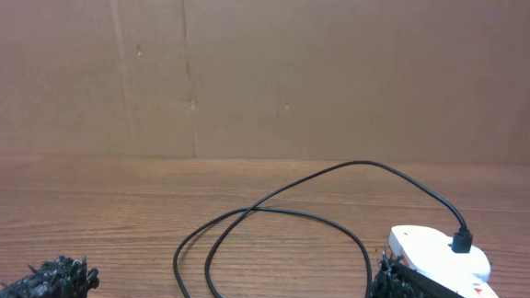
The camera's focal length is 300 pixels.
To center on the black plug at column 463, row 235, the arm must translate right.
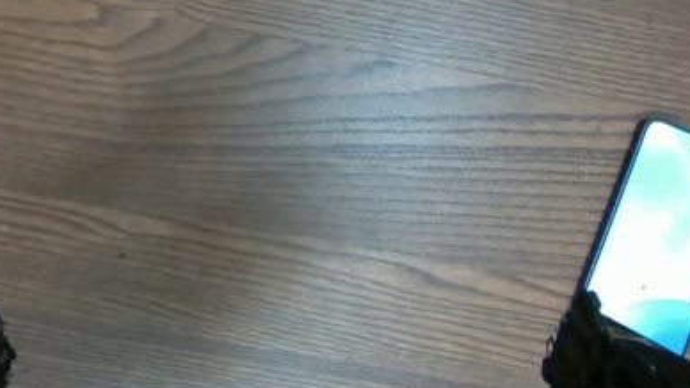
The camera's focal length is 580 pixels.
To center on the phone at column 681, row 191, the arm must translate right.
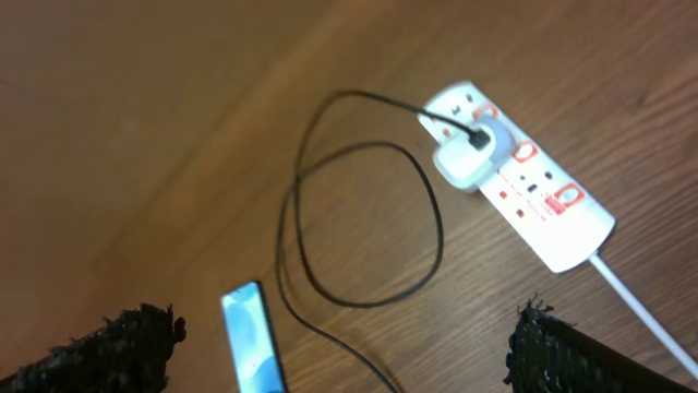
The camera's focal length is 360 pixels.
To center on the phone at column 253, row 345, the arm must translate left.
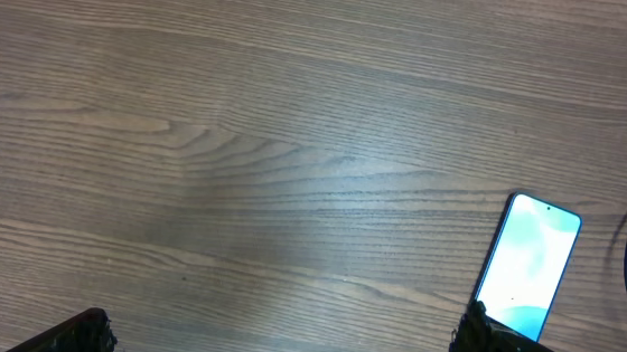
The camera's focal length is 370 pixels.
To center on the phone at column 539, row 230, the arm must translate right.
